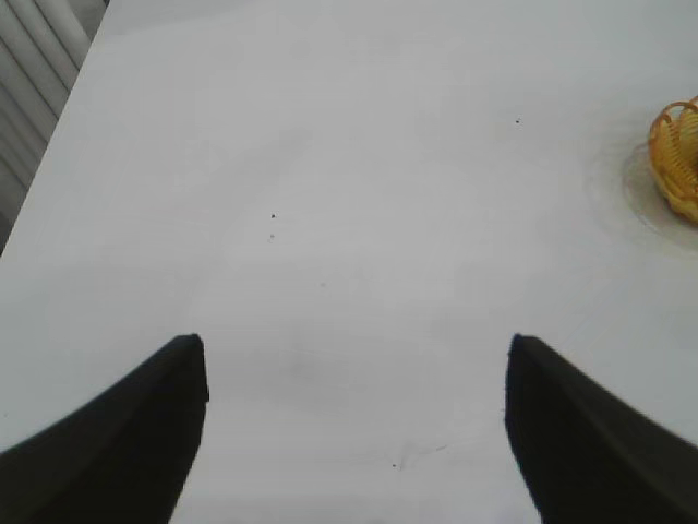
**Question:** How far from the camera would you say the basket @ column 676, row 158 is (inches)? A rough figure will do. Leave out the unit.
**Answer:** 16

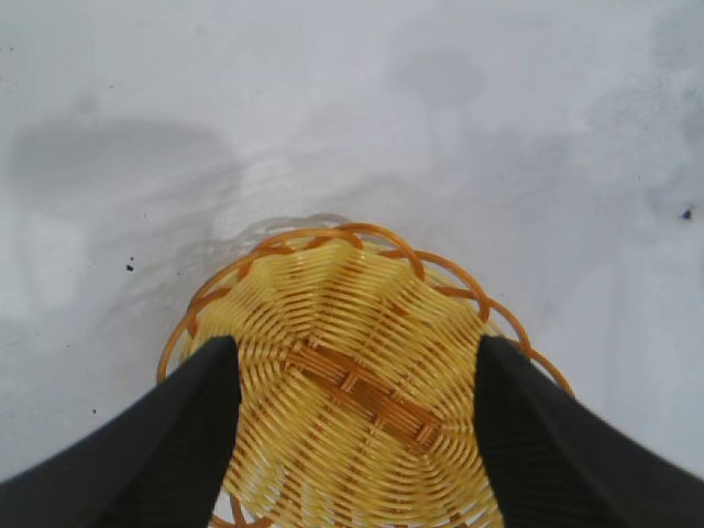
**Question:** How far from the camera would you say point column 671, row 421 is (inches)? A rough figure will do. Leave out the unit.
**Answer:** 10

